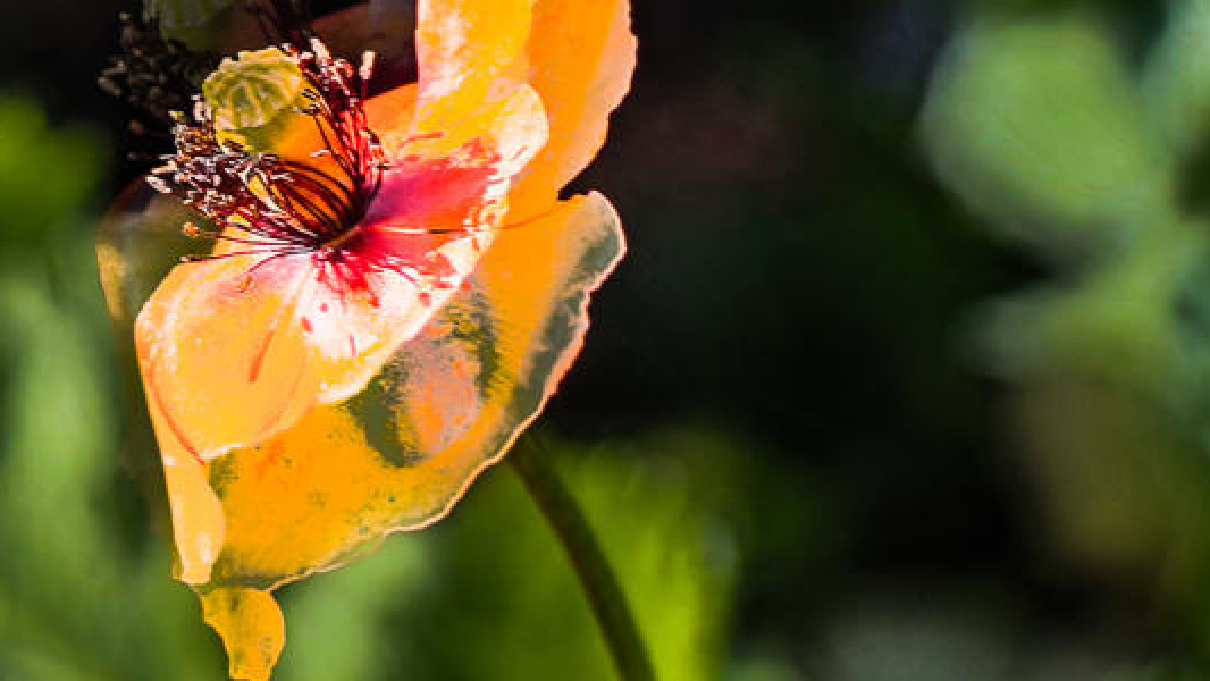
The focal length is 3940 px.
(1) How far is point x=482, y=375 from where the picture was taken (centimetres)?
Solution: 25.5 cm.
(2) Depth of the orange poppy flower at x=393, y=230 from the viewer (centimetres)?
Solution: 28.3 cm.
(3) depth of the flower petal at x=402, y=418
(in centimetres)
Solution: 25.7 cm.
(4) How much is the distance from point x=482, y=375 to the dark stamen cluster at x=275, y=180 (centimetres)?
Solution: 3.4 cm.
(5) How far into the scene is the dark stamen cluster at x=275, y=180, counting from the camera (centimetres)?
Solution: 28.4 cm.
(6) How far into the scene is point x=337, y=443, counting from the camera (centimetres)?
Solution: 26.0 cm.
(7) Has point x=309, y=160 got more than 50 cm of space between it and the camera? True or false?
Solution: False.
